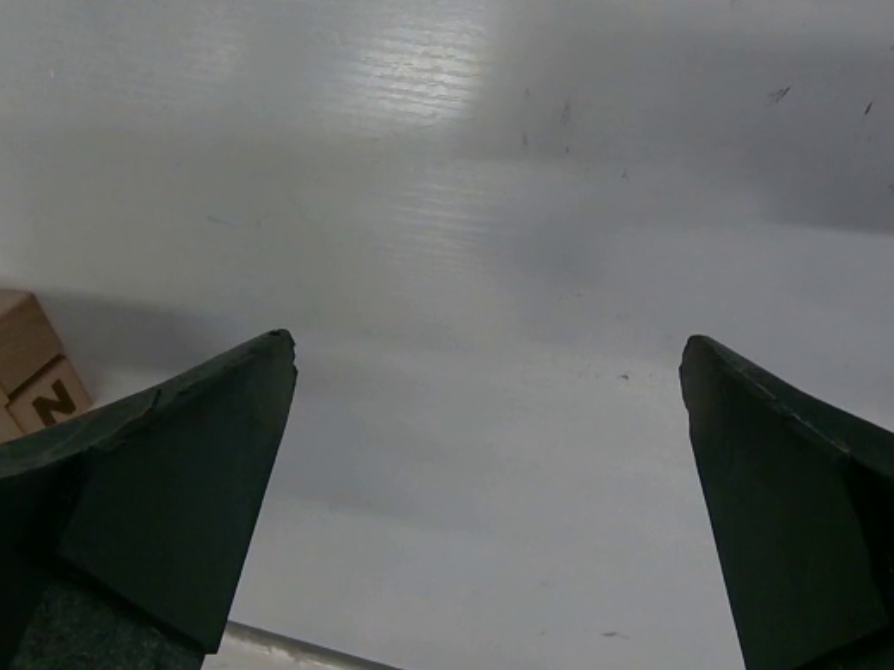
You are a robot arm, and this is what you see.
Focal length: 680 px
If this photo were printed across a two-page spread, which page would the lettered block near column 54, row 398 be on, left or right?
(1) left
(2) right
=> 1
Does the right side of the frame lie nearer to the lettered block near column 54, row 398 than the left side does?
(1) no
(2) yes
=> 1
